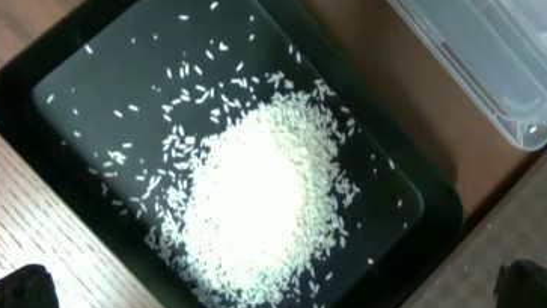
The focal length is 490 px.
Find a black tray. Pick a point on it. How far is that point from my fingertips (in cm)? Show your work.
Where the fingertips would meet: at (269, 289), depth ~ 9.5 cm
Black tray: at (91, 70), depth ~ 32.6 cm
Ahead = object depth - fingertip depth = 32.6 - 9.5 = 23.1 cm
Right of the fingertips ~ -12.1 cm
Down from the fingertips ~ -6.4 cm
Total distance = sqrt(ahead**2 + right**2 + down**2) = sqrt(23.1**2 + (-12.1)**2 + (-6.4)**2) = 26.9 cm
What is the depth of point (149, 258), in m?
0.33
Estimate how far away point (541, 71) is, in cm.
28.5
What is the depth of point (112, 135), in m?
0.33
